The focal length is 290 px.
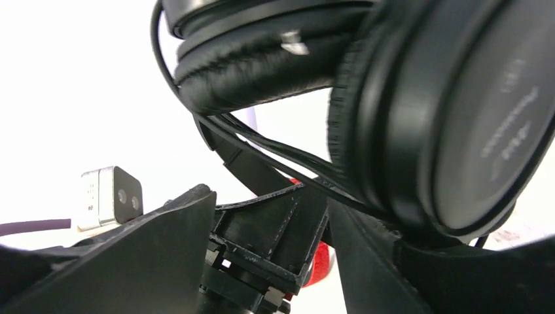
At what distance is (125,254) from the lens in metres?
0.07

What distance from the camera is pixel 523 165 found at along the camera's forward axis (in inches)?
3.27

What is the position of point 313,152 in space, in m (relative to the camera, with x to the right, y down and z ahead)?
(0.070, -0.008, 0.517)

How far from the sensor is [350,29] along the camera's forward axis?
0.237 ft

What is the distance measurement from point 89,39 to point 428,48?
2.402 feet

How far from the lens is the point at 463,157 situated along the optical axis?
68 mm

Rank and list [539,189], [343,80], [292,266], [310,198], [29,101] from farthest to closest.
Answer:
1. [29,101]
2. [539,189]
3. [310,198]
4. [292,266]
5. [343,80]

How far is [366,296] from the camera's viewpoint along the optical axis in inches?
3.55

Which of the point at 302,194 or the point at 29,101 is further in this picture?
the point at 29,101

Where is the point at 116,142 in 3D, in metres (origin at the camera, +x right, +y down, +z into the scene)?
(-0.332, -0.028, 0.589)

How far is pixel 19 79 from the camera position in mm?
542

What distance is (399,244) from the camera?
0.07 meters

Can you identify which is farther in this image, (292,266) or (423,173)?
(292,266)

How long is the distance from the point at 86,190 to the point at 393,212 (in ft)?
0.63

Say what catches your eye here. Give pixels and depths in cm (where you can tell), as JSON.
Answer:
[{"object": "earcups", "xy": [458, 118], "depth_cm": 6.2}, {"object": "cable", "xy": [262, 140]}]

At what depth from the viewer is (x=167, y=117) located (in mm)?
654

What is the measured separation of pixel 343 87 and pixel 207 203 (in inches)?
3.66
